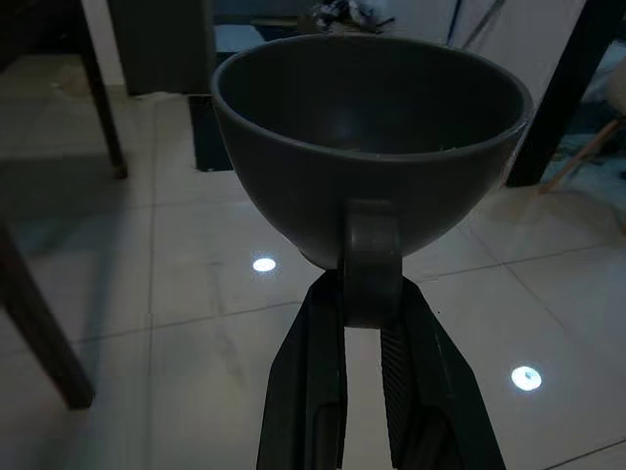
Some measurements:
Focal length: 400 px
**Question:** How much distance separates the camera from the spot at (105, 389)? Round it.
**Answer:** 87 centimeters.

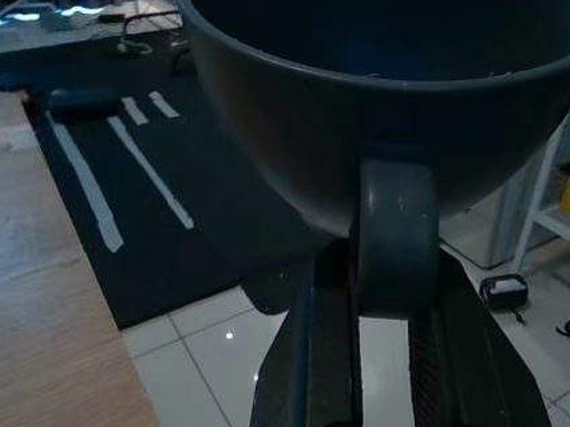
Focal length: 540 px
**Question:** How much distance separates the camera from the spot at (367, 121)? Round it.
**Answer:** 8 centimeters.

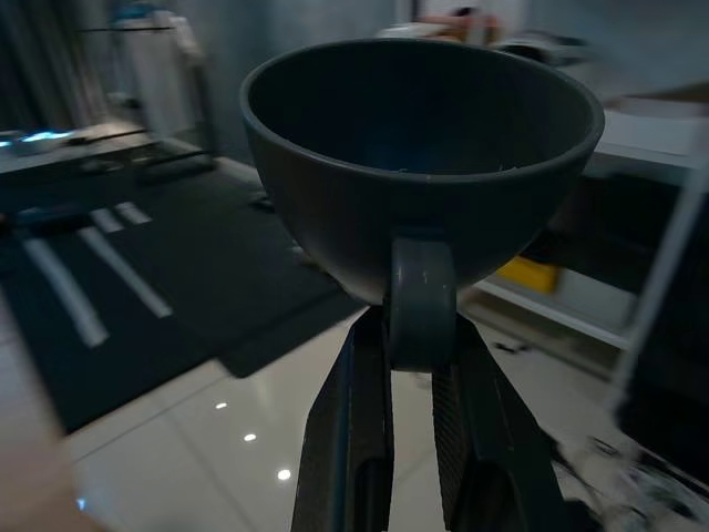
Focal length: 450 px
**Question:** How much distance separates the camera from the spot at (219, 387)? Round it.
**Answer:** 112 centimeters.

